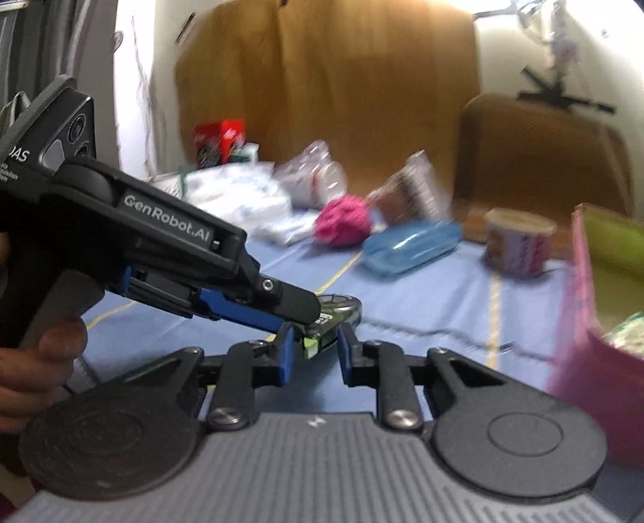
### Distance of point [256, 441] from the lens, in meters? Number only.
0.050

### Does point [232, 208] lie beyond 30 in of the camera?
no

